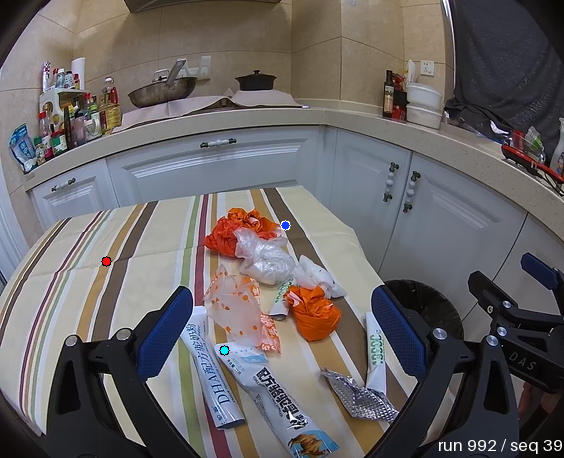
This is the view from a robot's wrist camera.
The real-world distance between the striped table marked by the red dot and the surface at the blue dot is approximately 12.7 inches.
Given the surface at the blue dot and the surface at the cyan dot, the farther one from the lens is the surface at the blue dot.
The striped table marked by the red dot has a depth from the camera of 10.8 inches.
